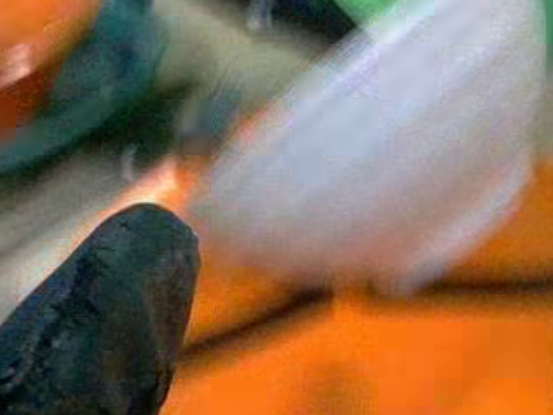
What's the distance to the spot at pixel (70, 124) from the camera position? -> 36.5 centimeters
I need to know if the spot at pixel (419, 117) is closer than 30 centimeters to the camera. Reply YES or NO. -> YES
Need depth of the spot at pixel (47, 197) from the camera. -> 36.0 centimeters
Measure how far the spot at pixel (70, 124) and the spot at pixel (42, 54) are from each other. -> 4.2 centimeters
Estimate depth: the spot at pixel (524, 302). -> 23.7 centimeters
